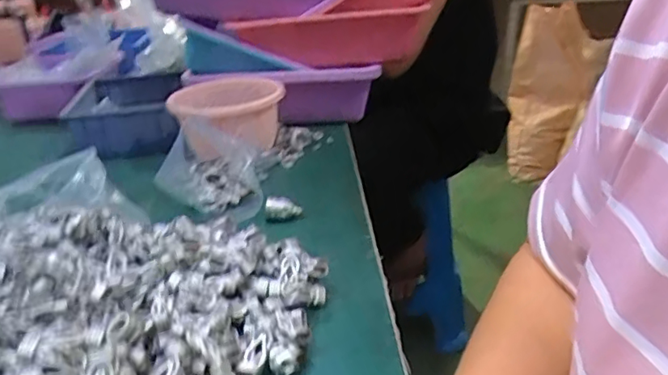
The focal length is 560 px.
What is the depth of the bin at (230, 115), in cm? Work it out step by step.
Endpoints: (168, 110), (285, 88)
Real size ≈ 15.0 cm
Size in the image = √((285 - 168)² + (110 - 88)²) = 119 px
Depth = focal length × real size / size in the image = 560 × 15.0 / 119 = 70.6 cm
